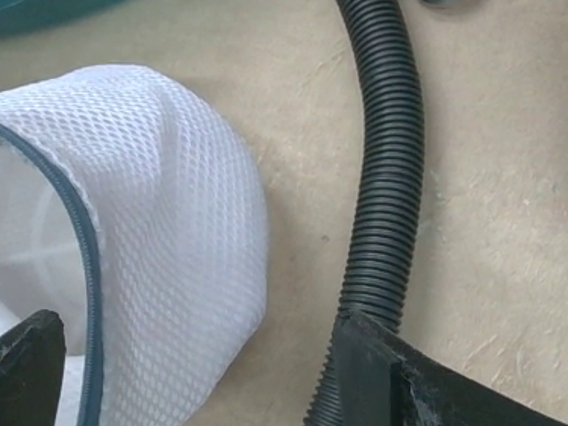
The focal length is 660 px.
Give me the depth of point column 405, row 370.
Point column 405, row 370 appears at a camera distance of 10.5cm.

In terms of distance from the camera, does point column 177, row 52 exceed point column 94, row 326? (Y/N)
Y

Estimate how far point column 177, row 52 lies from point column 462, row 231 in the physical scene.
A straight line from point column 462, row 231 to point column 177, row 52 would be 17.0cm long.

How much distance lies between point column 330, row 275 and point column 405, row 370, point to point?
The segment joining point column 330, row 275 and point column 405, row 370 has a length of 18.0cm.

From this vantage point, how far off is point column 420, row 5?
The depth of point column 420, row 5 is 31.7cm.

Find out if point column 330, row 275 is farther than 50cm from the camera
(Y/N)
N

